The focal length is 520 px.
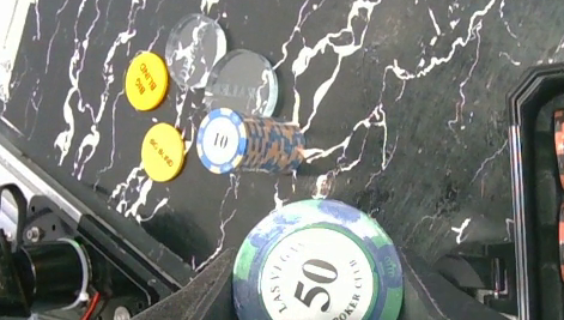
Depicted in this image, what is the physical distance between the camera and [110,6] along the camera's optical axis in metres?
0.50

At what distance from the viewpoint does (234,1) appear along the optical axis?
41.0 cm

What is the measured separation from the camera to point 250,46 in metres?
0.40

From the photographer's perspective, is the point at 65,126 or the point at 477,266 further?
the point at 65,126

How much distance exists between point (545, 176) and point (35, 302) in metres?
0.40

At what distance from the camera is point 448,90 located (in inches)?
12.11

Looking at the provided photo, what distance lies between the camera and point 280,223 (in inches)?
4.84

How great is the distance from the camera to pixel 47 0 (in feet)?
1.82

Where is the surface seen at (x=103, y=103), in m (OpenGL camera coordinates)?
(-0.163, 0.051, -0.497)

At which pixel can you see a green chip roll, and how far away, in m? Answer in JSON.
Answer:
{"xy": [319, 283], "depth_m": 0.118}

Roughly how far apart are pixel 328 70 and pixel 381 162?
2.95 inches

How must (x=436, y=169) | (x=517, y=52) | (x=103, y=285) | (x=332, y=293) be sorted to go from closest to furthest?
(x=332, y=293)
(x=517, y=52)
(x=436, y=169)
(x=103, y=285)

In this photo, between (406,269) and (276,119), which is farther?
(276,119)

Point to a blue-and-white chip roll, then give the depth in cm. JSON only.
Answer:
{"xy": [249, 142], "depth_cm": 31.3}

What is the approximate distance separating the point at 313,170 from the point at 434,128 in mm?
90

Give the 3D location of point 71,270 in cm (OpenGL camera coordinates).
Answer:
(-18.1, -9.6, -45.9)

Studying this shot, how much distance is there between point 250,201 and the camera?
391 mm

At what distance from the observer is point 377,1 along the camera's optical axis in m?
0.34

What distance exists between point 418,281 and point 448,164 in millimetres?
209
